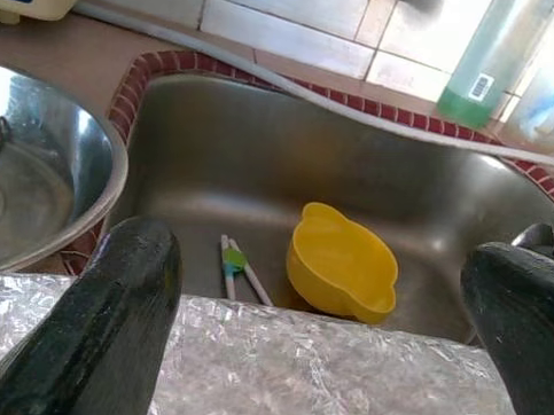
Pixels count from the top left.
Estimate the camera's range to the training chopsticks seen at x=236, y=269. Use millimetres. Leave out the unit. 427
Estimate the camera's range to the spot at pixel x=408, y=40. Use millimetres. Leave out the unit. 522
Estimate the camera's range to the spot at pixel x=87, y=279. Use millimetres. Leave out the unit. 73
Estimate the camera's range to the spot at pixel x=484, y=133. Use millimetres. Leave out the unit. 524
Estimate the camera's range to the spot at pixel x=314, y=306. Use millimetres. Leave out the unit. 409
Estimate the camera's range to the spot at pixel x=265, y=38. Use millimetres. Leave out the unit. 497
